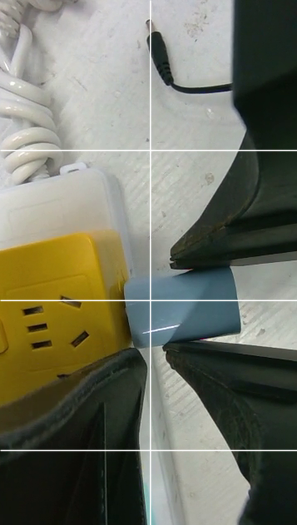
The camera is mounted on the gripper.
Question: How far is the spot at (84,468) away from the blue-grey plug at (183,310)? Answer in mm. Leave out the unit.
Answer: 66

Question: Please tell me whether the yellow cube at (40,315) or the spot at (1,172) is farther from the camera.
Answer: spot at (1,172)

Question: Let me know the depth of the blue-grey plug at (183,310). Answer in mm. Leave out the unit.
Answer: 133

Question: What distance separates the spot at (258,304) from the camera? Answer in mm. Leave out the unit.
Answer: 203

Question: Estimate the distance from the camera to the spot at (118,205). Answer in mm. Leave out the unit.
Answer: 192

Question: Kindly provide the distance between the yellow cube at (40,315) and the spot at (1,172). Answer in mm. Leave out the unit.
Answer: 124

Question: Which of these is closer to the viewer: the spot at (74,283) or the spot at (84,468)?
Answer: spot at (84,468)

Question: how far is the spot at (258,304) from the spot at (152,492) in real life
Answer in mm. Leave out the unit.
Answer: 121

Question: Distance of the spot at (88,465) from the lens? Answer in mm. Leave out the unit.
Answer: 84

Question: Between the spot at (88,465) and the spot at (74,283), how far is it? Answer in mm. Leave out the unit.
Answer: 59

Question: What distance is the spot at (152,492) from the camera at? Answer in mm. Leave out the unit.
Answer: 190

